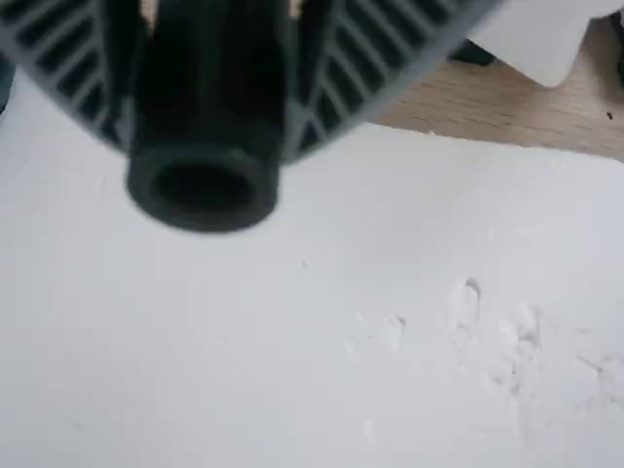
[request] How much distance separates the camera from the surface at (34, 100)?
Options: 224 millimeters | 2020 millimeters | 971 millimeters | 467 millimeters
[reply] 224 millimeters
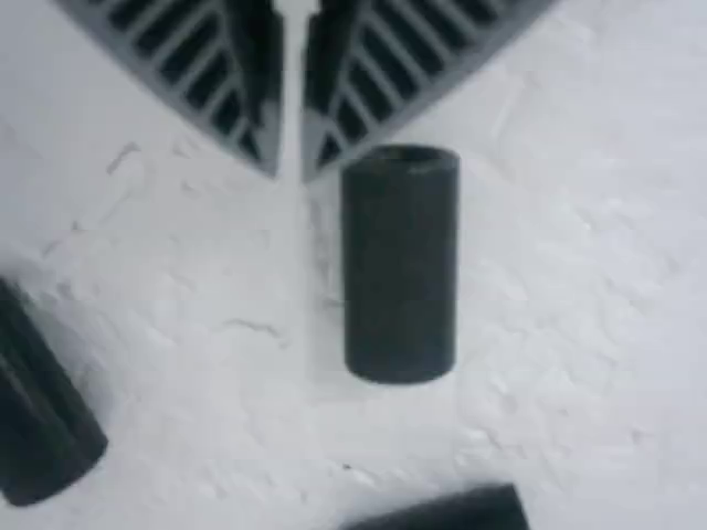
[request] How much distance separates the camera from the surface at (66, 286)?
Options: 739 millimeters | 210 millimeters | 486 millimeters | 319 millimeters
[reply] 210 millimeters
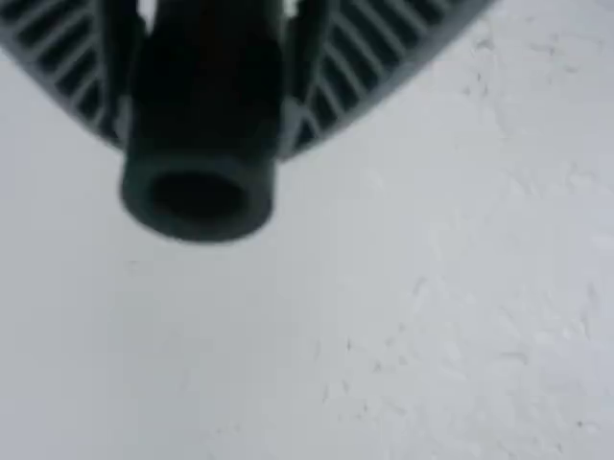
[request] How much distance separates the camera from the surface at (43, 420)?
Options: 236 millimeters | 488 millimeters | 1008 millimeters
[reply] 236 millimeters
